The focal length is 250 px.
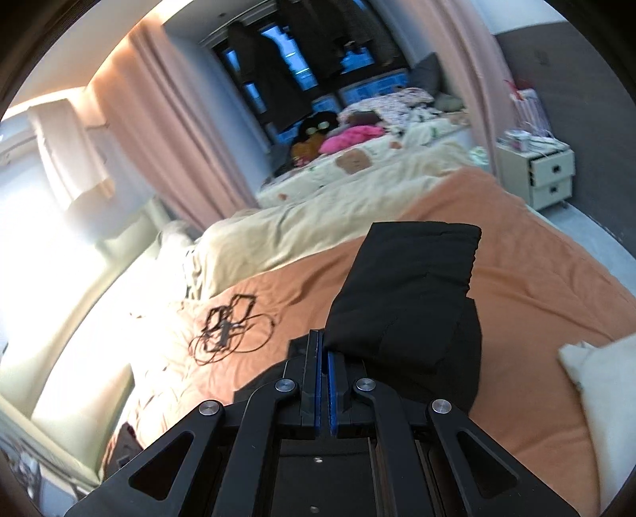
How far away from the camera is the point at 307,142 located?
5.319ft

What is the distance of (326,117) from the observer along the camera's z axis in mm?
1649

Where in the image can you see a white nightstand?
[544, 175]

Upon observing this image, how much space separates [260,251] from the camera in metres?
1.036

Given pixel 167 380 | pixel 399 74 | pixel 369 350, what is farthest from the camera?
pixel 399 74

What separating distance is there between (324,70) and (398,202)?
1.154 meters

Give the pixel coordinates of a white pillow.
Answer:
(604, 382)

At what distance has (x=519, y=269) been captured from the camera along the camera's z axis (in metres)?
0.427

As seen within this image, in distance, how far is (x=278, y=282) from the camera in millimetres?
818

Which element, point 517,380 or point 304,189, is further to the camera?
point 304,189

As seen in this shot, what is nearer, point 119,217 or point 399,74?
point 119,217

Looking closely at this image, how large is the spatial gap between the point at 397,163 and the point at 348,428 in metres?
1.002

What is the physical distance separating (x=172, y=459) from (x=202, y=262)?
1179 millimetres

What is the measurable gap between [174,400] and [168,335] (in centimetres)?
29.3

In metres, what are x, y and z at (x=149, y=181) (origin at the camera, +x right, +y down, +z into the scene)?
(-1.196, -0.644, 1.333)

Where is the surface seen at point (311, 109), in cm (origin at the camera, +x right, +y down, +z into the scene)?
(-6.9, -119.4, 150.0)

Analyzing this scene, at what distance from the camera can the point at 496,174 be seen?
43.29 inches

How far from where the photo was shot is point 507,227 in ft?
1.661

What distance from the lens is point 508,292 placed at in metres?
0.415
